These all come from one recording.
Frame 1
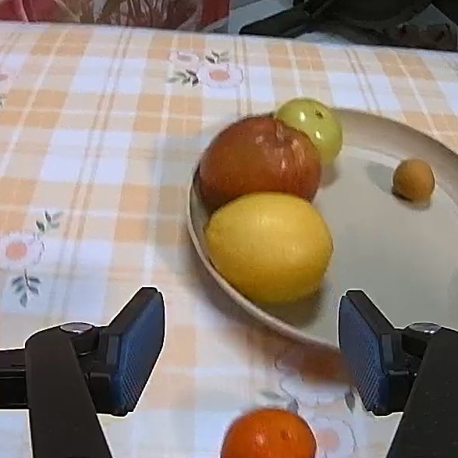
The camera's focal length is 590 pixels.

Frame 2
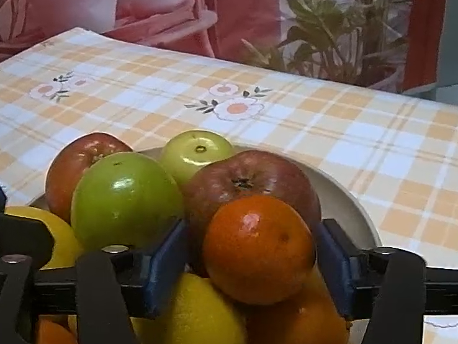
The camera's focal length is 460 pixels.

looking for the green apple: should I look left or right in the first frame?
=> right
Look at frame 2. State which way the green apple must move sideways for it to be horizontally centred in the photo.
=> right
